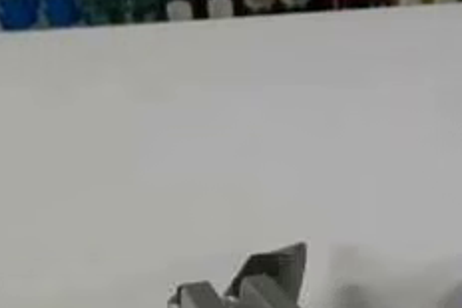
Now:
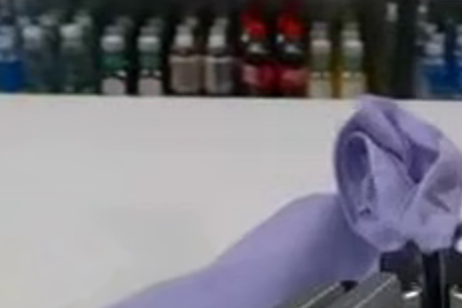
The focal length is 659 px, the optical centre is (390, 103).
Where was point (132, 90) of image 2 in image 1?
[200, 13]
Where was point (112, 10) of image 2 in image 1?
out of view
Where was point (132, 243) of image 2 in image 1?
[448, 238]
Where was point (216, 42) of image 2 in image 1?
out of view
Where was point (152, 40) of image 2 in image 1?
out of view
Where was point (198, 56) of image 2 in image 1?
out of view
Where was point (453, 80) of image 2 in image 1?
out of view
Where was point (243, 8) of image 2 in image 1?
out of view
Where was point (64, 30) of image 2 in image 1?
out of view
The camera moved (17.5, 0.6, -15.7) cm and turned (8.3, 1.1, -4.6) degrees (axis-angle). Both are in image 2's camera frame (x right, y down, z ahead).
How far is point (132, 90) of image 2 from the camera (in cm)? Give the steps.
Same point in image 1: (200, 13)
Lens distortion: small
With the camera's turn undone = (200, 13) rotated by (-8.3, -1.1, 4.6) degrees = (192, 93)
Shift in x = 192 − 132 = 60 px
Pixels from centre = 192 − 390 = -198 px
Depth = (focal length × move right − pixels from centre × move ahead) ÷ shift = (659 × 17.5 − (-198) × (-15.7)) ÷ 60 = (11532.5 − 3108.6) ÷ 60 = 8423.9 ÷ 60 = 140.4 cm
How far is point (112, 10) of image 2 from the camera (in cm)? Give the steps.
Same point in image 1: out of view, so can't triangulate
Estimated depth ≈ 149.4 cm
